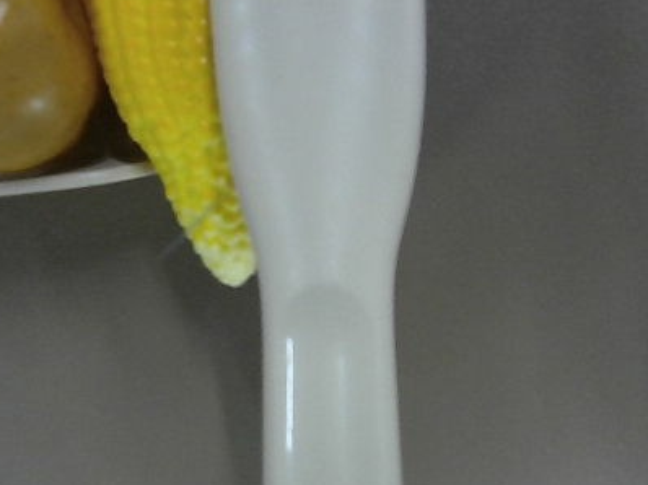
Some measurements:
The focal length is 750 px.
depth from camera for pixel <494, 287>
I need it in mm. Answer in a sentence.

The range from the camera to pixel <494, 287> is 205 millimeters.

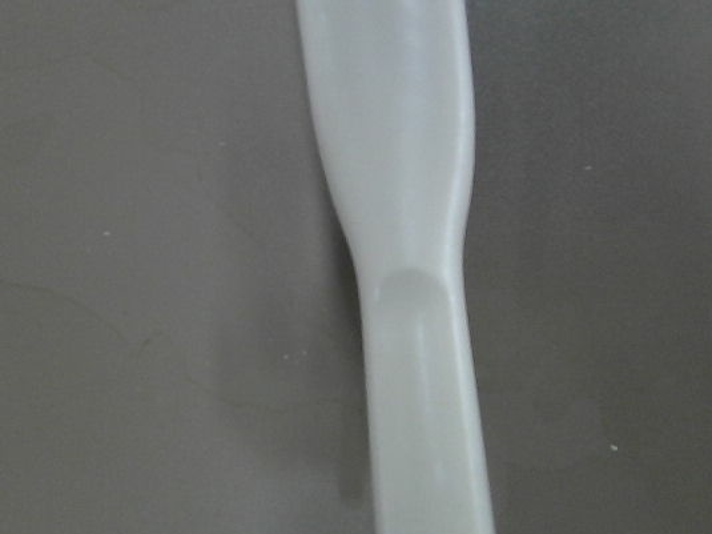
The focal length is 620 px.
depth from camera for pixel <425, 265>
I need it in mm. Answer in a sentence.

The range from the camera to pixel <425, 265> is 156 millimeters.

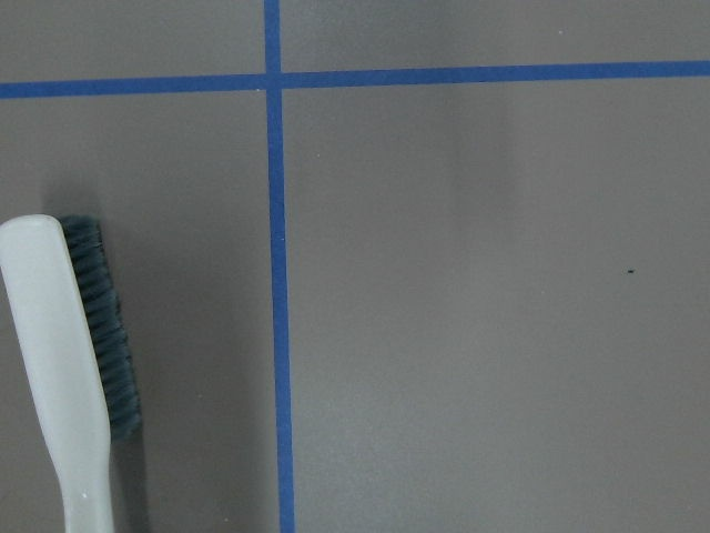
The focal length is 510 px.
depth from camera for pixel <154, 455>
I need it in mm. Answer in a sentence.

The range from the camera to pixel <154, 455> is 342 millimeters.

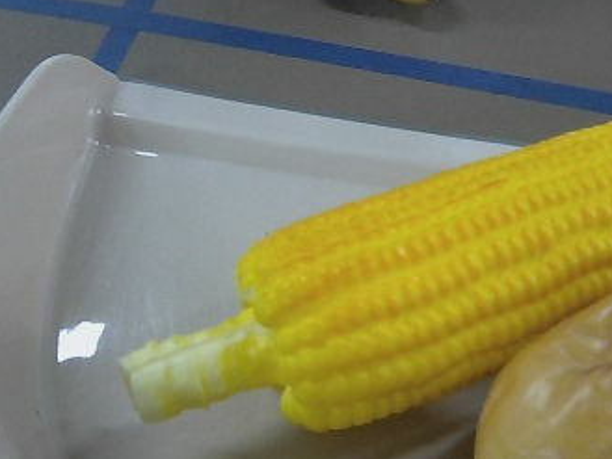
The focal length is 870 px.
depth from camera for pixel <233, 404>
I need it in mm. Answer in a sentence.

The range from the camera to pixel <233, 404> is 220 millimeters.

